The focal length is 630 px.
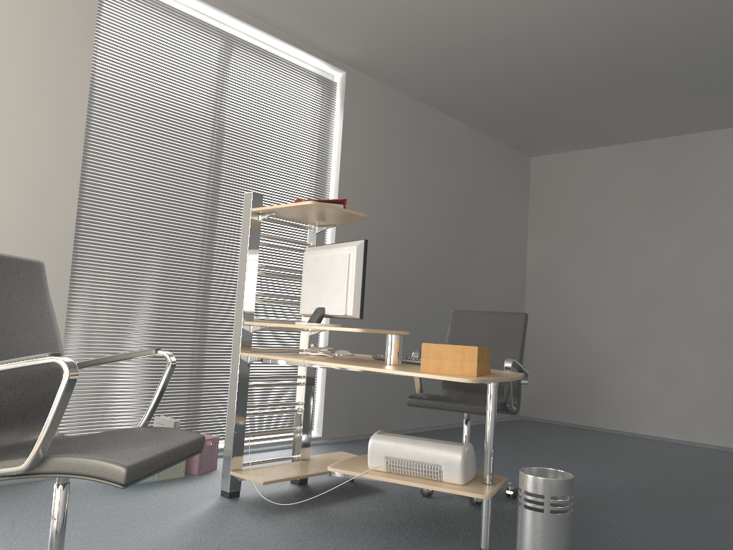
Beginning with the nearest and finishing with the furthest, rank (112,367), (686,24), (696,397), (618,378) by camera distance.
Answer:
(112,367), (686,24), (696,397), (618,378)

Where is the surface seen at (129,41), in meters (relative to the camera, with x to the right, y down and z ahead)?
(-1.42, -1.40, 3.79)

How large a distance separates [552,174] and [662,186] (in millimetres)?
1218

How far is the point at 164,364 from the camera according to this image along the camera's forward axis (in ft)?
12.9

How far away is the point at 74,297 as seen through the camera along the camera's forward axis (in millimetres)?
3540

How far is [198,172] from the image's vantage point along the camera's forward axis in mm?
4142

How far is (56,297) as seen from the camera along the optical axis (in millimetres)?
3402

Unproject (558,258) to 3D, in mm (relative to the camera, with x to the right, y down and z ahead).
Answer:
(2124, -186, 7015)

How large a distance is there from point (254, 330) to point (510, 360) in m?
1.36

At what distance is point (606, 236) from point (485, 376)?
4.71 m

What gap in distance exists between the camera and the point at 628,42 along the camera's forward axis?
14.5ft

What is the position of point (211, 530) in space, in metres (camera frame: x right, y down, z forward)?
(-0.66, 1.08, 2.69)

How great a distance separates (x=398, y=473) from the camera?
2.69 metres

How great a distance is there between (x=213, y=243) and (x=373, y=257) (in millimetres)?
1527

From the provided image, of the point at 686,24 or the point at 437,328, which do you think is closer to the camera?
the point at 686,24

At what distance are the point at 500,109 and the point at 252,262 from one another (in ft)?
11.4

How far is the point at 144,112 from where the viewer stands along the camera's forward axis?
3863 millimetres

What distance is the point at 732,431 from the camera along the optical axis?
573cm

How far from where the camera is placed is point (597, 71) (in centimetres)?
494

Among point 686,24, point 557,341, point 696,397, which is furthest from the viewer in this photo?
point 557,341

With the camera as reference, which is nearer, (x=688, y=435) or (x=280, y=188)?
(x=280, y=188)

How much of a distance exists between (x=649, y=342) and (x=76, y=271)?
5245 mm

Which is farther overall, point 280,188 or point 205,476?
point 280,188
